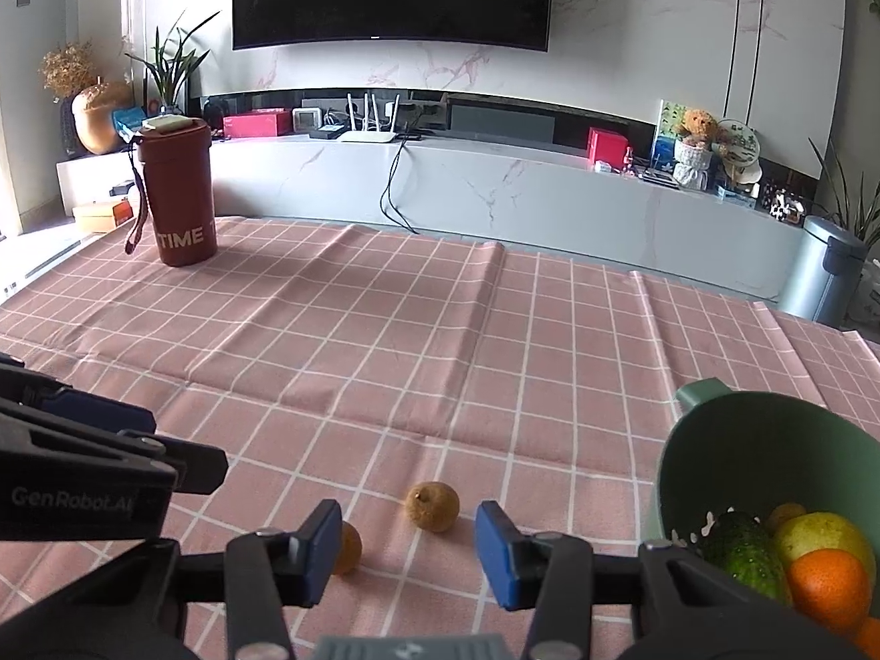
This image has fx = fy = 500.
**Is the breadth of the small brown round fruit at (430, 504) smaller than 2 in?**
yes

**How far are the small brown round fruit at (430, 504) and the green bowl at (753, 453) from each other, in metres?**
0.183 m

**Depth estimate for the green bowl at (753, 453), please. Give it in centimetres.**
23.1 cm

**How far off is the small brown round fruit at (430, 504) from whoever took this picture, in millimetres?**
243 mm

